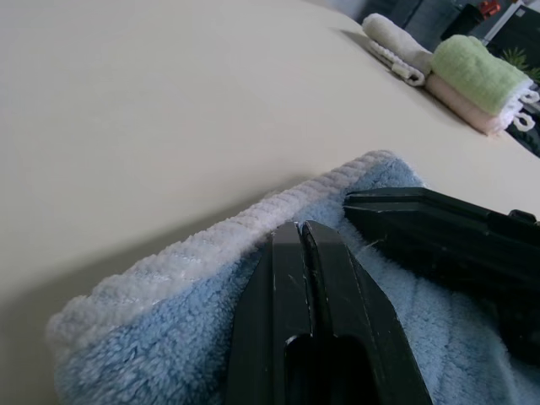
* **the cloth at (481, 76) compared to the towel at (145, 341), nearer:** The towel
* **the cloth at (481, 76) length:** 0.128 meters
* **d(the cloth at (481, 76), the towel at (145, 341)):** 0.510 meters
